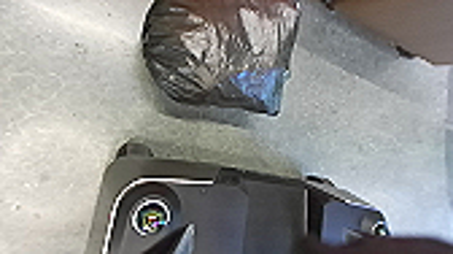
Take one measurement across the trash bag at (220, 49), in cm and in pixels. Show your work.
True size ≈ 31.4 cm
Opposite edges: (145, 39), (289, 59)
Size in pixels = √((289 - 145)² + (59 - 39)²) = 145 px
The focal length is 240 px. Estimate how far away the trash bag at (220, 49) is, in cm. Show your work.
Distance from the camera = focal length × true size / size in pixels = 240 × 31.4 / 145 = 52.0 cm
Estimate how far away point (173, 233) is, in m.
0.114
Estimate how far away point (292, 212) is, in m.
0.555
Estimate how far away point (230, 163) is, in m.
0.744
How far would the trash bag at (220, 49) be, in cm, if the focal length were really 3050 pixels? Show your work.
Distance from the camera = focal length × true size / size in pixels = 3050 × 31.4 / 145 = 660.5 cm
